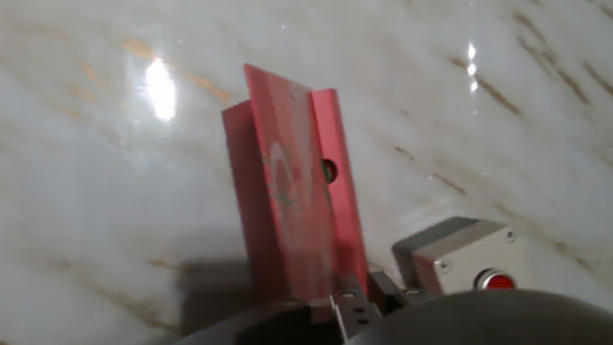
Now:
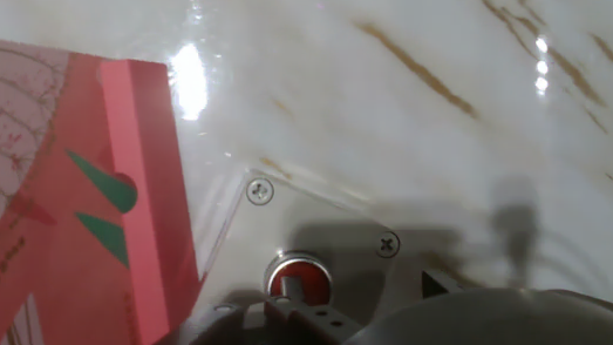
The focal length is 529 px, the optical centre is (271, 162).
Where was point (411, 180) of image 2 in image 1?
[486, 156]
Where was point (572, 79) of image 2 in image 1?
[573, 90]
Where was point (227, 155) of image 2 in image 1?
[375, 146]
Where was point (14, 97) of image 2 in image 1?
[301, 115]
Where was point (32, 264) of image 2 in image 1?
[320, 209]
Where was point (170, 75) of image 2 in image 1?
[338, 97]
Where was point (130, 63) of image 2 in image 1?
[328, 91]
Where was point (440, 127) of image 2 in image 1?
[500, 122]
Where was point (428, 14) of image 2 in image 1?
[489, 53]
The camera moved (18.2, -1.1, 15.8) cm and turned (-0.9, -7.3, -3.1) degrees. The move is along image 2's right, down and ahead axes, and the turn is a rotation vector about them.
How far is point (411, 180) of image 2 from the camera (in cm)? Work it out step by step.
Same point in image 1: (486, 156)
Lens distortion: small
Corrected for the turn = (486, 156) rotated by (0.9, 7.3, 3.1) degrees = (570, 161)
Shift in x = 570 − 411 = 159 px
Pixels from centre = 570 − 271 = 299 px
Depth = (focal length × move right − pixels from centre × move ahead) / shift = (529 × 18.2 − 299 × 15.8) / 159 = (9627.8 − 4724.2) / 159 = 4903.6 / 159 = 30.8 cm
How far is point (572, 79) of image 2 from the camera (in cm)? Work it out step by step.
Same point in image 1: (573, 90)
Lens distortion: small
Corrected for the turn = (573, 90) rotated by (0.9, 7.3, 3.1) degrees = (675, 95)
Shift in x = 675 − 572 = 103 px
Pixels from centre = 675 − 271 = 404 px
Depth = (focal length × move right − pixels from centre × move ahead) / shift = (529 × 18.2 − 404 × 15.8) / 103 = (9627.8 − 6383.2) / 103 = 3244.6 / 103 = 31.5 cm
